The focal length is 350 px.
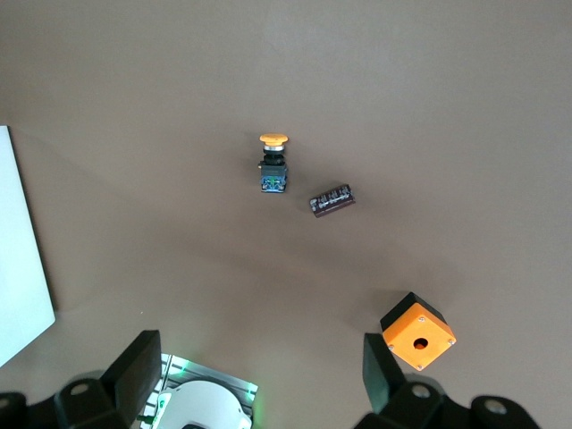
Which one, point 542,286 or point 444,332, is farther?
point 542,286

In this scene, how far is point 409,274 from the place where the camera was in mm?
546

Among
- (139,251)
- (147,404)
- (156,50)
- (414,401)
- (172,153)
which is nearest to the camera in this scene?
(414,401)

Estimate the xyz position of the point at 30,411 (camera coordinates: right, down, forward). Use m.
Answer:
(-0.078, 0.059, 0.104)

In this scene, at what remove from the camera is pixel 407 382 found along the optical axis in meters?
0.109

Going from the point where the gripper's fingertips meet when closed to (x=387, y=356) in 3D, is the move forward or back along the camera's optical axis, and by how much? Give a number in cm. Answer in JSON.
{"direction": "back", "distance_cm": 3.7}

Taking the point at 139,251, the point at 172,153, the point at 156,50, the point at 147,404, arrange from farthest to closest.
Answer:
1. the point at 147,404
2. the point at 139,251
3. the point at 172,153
4. the point at 156,50

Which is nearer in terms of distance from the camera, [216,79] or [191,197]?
[216,79]

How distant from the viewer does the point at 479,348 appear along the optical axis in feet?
1.897

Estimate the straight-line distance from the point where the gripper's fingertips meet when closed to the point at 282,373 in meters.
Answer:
0.524

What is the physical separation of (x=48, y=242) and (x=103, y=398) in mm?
601

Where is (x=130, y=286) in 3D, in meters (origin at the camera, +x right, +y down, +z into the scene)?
(-0.276, 0.124, 0.603)

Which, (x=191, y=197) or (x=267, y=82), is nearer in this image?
(x=267, y=82)

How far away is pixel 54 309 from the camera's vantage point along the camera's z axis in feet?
2.086

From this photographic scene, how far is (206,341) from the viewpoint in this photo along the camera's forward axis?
24.67 inches

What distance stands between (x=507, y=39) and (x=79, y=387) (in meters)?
0.542

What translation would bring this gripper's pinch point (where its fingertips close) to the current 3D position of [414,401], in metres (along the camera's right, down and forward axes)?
(0.048, -0.005, -0.064)

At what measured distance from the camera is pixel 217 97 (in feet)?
1.590

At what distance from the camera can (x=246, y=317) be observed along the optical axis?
1.975 feet

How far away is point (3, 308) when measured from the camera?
52.2 centimetres

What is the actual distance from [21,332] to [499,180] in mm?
775

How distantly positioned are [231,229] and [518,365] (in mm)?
538

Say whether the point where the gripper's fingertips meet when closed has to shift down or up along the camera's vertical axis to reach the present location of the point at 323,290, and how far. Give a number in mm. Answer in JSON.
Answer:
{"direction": "down", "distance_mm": 62}

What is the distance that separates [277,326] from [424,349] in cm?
23.9

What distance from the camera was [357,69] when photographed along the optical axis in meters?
0.456

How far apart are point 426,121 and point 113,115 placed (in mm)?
449

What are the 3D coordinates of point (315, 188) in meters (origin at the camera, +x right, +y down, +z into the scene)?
(0.040, -0.041, 0.515)
